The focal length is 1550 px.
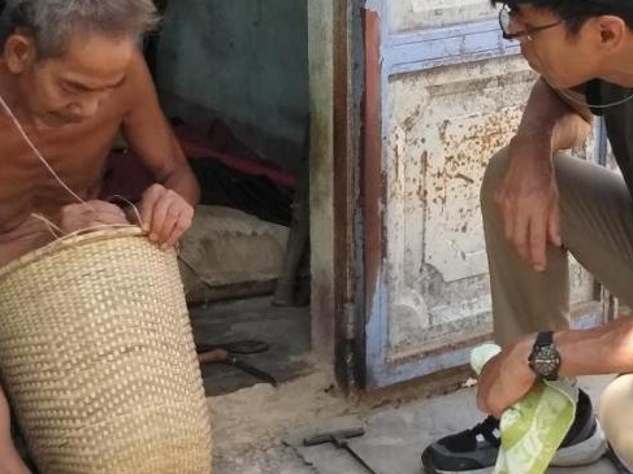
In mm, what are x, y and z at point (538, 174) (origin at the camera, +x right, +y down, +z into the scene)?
(489, -137, 3406)

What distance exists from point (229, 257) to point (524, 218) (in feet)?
4.46

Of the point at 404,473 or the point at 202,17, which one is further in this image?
the point at 202,17

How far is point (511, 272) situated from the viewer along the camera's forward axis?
3.52 meters

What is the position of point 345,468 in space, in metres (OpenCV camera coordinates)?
(0.07, 0.55, 3.66)

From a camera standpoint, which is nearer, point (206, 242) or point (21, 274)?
point (21, 274)

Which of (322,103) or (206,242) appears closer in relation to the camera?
(322,103)

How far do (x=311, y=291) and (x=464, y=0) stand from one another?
925 mm

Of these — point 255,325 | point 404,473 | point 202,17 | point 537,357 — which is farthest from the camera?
point 202,17

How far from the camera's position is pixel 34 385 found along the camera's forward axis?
3.18 metres

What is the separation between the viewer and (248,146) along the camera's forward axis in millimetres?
5331

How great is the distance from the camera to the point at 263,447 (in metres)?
3.75

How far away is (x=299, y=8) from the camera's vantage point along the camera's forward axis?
16.2ft

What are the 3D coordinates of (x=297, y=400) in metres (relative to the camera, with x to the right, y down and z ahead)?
(-0.05, 0.42, 3.93)

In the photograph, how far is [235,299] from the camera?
4.59 metres

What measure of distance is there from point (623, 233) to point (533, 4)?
779 millimetres

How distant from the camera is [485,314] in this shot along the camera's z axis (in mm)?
4082

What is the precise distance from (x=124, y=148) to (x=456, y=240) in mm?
1476

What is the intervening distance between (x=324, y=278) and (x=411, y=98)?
521 millimetres

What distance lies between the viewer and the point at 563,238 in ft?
11.5

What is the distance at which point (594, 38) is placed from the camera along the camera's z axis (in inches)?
113

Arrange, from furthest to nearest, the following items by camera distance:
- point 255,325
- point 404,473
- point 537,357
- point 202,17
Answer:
point 202,17
point 255,325
point 404,473
point 537,357

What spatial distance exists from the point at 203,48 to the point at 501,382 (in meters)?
2.76
